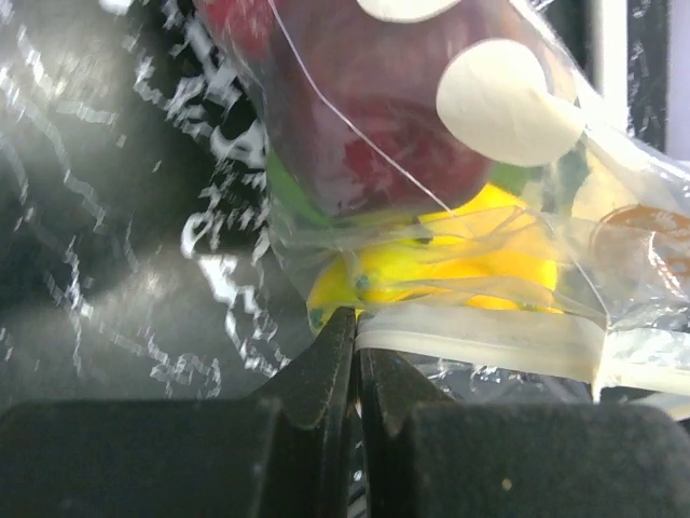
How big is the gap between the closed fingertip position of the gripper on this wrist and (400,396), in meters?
0.071

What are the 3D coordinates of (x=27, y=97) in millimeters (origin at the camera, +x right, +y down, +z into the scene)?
(-125, -64, 187)

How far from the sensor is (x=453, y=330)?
0.381 ft

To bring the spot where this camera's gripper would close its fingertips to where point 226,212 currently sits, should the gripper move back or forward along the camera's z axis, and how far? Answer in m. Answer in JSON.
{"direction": "forward", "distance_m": 0.092}

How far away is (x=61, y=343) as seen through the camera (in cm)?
20.9

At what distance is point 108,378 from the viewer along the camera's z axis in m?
0.223

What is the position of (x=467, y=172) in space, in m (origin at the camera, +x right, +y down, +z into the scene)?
(0.028, -0.020, 0.106)

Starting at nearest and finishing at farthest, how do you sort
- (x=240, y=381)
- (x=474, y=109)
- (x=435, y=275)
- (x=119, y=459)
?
(x=119, y=459)
(x=474, y=109)
(x=435, y=275)
(x=240, y=381)

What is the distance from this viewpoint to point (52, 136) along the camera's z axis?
194 mm

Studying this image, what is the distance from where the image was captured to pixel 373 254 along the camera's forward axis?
0.459 ft

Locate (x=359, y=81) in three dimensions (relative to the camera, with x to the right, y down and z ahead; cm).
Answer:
(0.3, -4.0, 10.4)

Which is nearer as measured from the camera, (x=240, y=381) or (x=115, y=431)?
(x=115, y=431)

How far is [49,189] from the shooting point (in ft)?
0.645

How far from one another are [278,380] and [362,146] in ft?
0.190

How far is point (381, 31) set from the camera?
10.0cm

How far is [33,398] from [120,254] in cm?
7.3

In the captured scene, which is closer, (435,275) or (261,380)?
(435,275)

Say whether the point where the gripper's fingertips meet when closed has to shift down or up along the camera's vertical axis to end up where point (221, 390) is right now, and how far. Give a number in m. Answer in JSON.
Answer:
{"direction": "down", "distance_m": 0.053}

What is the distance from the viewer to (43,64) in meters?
0.188

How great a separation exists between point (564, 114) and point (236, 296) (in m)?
0.199

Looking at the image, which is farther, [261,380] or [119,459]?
[261,380]

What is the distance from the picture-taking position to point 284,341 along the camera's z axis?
0.275 m

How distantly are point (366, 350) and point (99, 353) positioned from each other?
16.4cm

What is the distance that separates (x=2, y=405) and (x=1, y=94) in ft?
0.418

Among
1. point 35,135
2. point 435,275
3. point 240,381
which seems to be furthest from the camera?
point 240,381

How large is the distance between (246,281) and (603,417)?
0.233m

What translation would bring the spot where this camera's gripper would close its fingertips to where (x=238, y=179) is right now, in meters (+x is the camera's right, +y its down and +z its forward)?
(-0.058, -0.060, 0.093)
